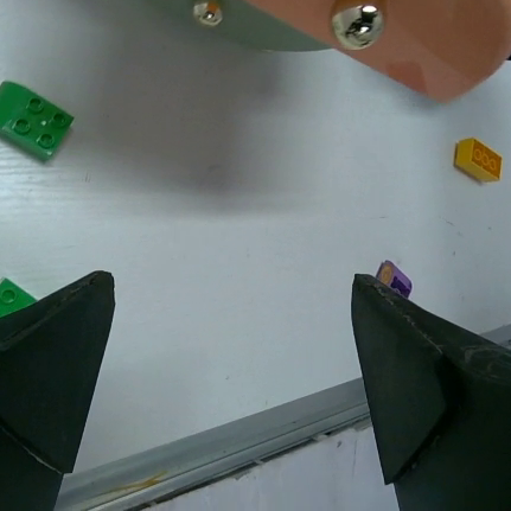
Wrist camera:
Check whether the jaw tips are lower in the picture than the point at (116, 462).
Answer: No.
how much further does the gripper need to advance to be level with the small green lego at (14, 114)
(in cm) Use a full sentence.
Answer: Ignoring sideways offset, the small green lego at (14, 114) is ahead of the fingertips along the gripper's pointing direction by 15.5 centimeters.
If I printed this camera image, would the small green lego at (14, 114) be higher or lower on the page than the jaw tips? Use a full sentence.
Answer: In the camera image, the small green lego at (14, 114) appears higher than the jaw tips.
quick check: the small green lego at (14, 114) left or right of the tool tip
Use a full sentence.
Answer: In this image, the small green lego at (14, 114) sits on the gripper's left.
